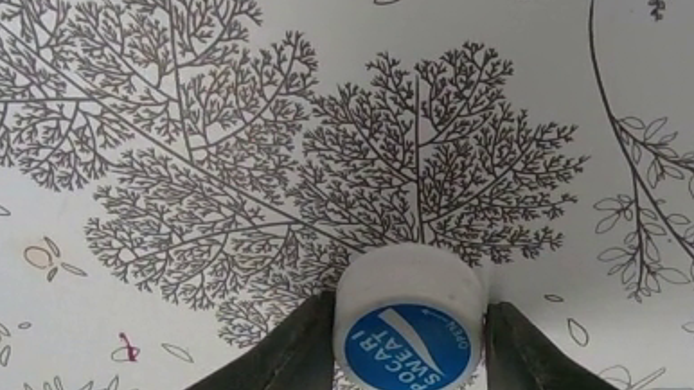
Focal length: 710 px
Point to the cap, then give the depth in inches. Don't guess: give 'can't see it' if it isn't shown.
405,329, 5.3 inches
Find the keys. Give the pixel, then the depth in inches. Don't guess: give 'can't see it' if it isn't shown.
can't see it
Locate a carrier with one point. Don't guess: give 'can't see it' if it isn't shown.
can't see it
